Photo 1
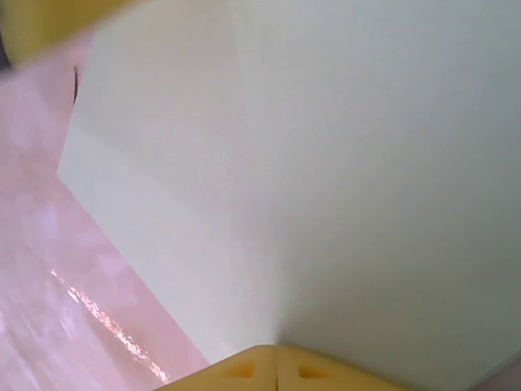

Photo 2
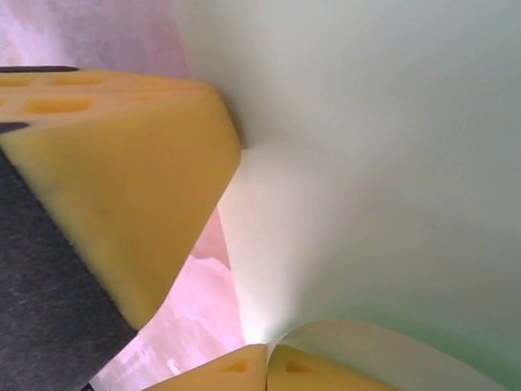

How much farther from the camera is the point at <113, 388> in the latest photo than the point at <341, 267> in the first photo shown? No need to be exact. 232 mm
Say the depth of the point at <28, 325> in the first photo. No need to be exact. Around 158 mm
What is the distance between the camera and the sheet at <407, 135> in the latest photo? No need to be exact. Around 58 mm
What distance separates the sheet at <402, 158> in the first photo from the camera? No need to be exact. Around 66 mm
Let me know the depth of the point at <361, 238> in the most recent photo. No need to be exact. Around 71 mm
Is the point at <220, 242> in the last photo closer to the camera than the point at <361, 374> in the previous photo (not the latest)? No
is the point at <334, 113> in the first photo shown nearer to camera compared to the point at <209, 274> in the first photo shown Yes
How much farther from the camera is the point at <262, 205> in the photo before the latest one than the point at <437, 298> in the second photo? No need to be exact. 20 mm
